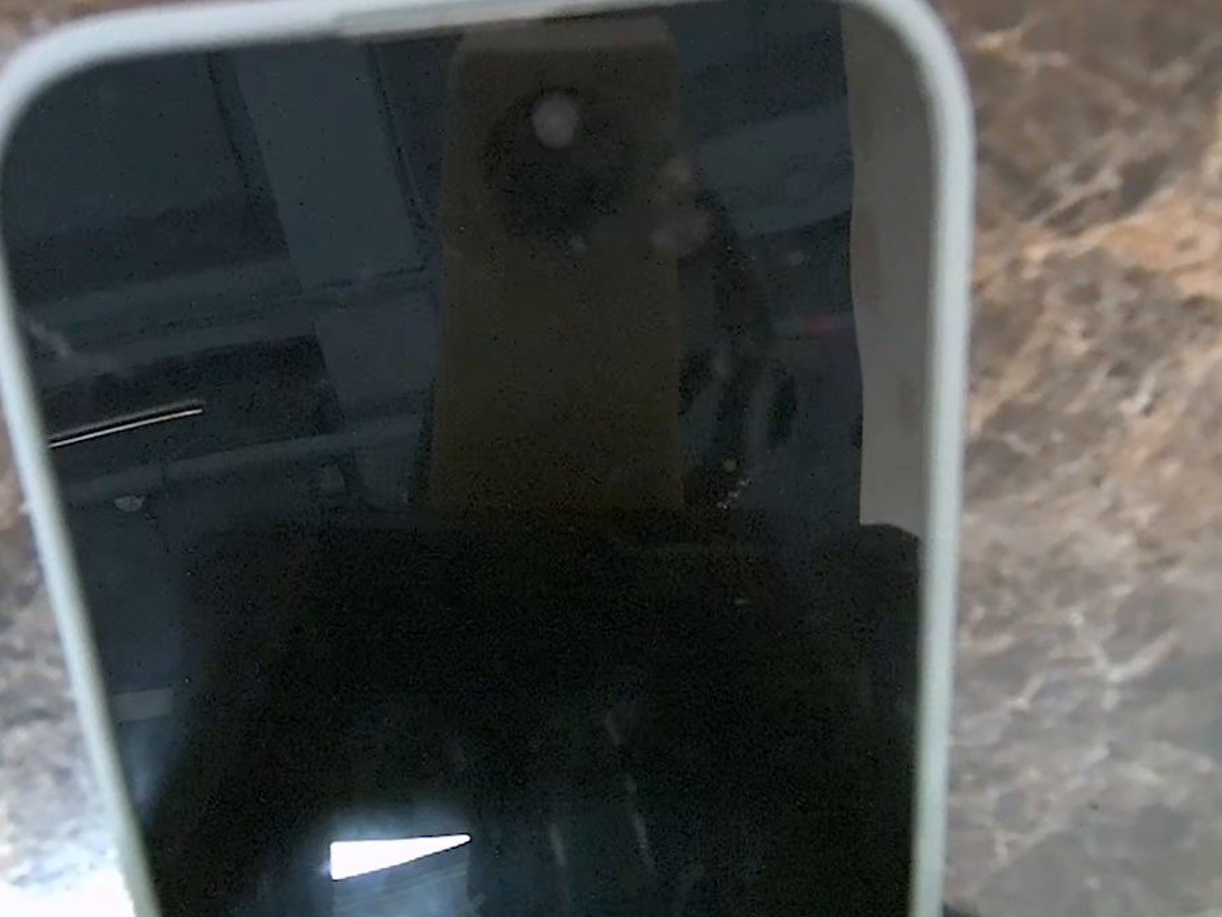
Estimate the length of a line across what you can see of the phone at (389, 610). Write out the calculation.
Real size ≈ 7.3 cm
Edges: (58, 614), (951, 604)
Size in pixels = √((951 - 58)² + (614 - 604)²) = 893 px
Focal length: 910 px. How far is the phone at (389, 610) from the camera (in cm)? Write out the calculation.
Depth = focal length · real size / size in pixels = 910 · 7.3 / 893 = 7.4 cm
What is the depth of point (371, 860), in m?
0.081
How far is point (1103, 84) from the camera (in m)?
0.076
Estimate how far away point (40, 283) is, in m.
0.068
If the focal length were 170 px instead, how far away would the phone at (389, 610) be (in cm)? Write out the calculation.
Depth = focal length · real size / size in pixels = 170 · 7.3 / 893 = 1.4 cm
